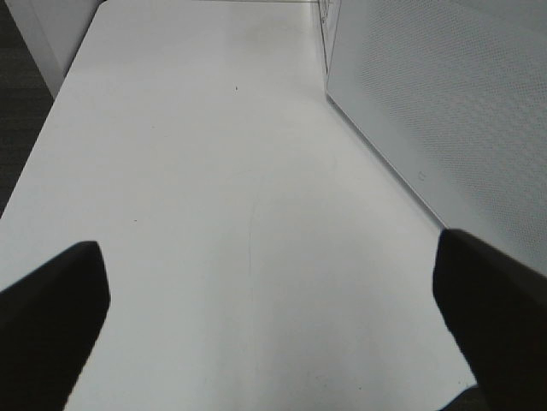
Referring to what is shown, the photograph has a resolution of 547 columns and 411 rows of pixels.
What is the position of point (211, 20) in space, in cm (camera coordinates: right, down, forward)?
(-9.6, -26.3, 67.1)

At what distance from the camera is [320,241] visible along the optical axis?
422 millimetres

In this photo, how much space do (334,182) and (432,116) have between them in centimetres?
12.9

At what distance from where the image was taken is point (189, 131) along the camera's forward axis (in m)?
0.52

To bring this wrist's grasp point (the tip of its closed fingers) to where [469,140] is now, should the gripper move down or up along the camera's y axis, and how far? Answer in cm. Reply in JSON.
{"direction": "up", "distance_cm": 6.9}

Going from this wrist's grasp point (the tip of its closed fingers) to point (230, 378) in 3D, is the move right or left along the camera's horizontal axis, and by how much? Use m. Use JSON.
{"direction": "left", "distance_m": 0.033}

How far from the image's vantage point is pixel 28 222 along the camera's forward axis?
16.96 inches

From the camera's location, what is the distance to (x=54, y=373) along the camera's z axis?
9.5cm

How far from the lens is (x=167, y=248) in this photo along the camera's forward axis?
1.358 ft

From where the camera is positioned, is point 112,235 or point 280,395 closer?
point 280,395

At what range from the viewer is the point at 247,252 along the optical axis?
1.354ft

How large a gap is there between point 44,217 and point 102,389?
0.19 meters

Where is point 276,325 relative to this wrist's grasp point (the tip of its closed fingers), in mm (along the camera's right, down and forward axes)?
(4, 89, 247)

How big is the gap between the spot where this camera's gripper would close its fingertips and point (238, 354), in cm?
25.7

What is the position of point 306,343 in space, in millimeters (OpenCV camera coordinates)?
(29, 133, 359)

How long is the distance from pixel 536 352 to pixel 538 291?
0.47 inches

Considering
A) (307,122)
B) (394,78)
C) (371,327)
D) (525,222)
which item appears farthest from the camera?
(307,122)

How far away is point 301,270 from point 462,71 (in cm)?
21.9

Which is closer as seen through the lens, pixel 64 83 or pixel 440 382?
pixel 440 382

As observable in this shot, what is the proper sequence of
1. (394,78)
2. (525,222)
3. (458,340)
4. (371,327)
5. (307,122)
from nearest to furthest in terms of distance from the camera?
(458,340) → (525,222) → (371,327) → (394,78) → (307,122)

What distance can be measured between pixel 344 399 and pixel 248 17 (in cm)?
56.3

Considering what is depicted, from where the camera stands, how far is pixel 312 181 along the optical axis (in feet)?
1.54

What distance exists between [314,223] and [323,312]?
9.4 cm

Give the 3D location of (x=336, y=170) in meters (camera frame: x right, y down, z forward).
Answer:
(0.073, -0.018, 0.480)

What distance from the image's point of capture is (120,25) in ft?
2.16

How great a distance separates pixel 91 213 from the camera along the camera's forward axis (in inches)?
17.25

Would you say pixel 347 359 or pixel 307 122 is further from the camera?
pixel 307 122
